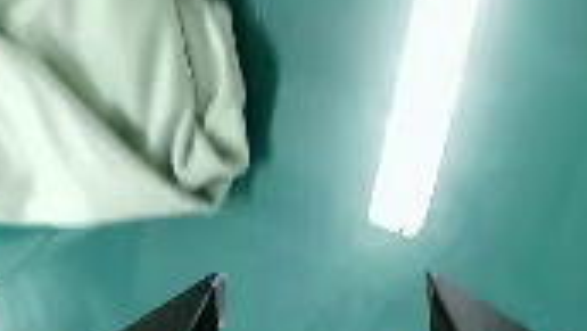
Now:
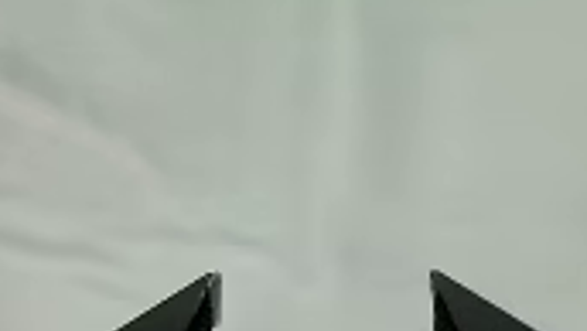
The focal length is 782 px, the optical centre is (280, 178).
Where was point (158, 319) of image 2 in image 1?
on the gripper
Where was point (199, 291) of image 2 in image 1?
on the gripper
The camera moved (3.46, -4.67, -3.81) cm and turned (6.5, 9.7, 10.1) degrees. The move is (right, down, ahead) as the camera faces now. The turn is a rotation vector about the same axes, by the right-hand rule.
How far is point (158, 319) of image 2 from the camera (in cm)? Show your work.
Same point in image 1: it moves with the camera, so can't triangulate
Estimated depth ≈ 14.1 cm
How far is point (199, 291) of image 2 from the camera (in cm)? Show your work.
Same point in image 1: it moves with the camera, so can't triangulate
Estimated depth ≈ 15.6 cm
